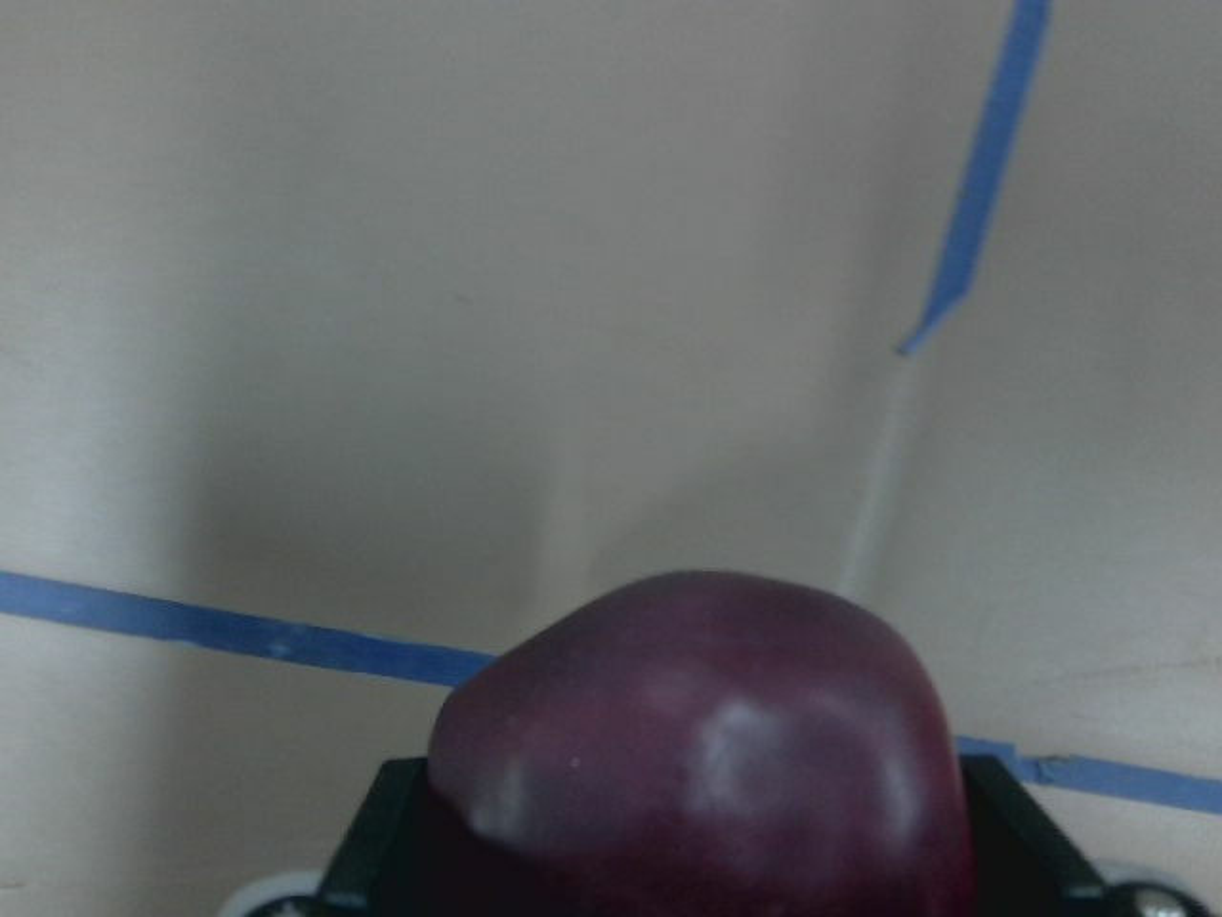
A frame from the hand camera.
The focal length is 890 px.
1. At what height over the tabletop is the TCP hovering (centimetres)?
6.3 centimeters
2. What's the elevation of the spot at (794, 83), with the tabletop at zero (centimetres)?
0.0 centimeters
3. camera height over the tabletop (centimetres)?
21.1 centimeters
